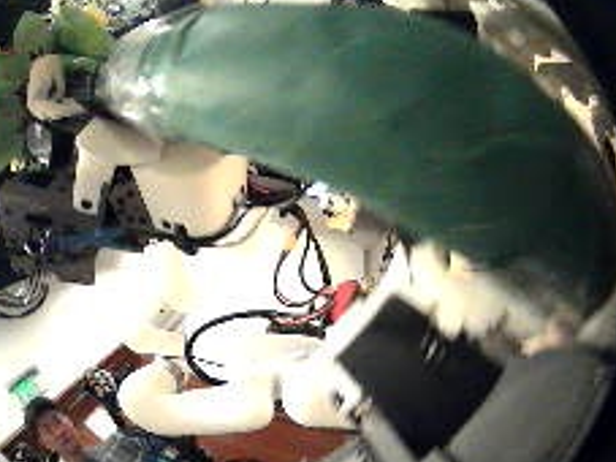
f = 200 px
* **point <316, 384> z distance from camera (cm):** 27.4
* **point <147, 392> distance from point <150, 178> (cm):** 37.4
* **point <150, 417> camera depth (cm):** 18.7
* **deeper of point <147, 392> and point <172, 180>:** point <147, 392>
* **estimated depth of point <242, 428> (cm):** 24.0
* **shallower of point <210, 400> and point <150, 178>:** point <150, 178>
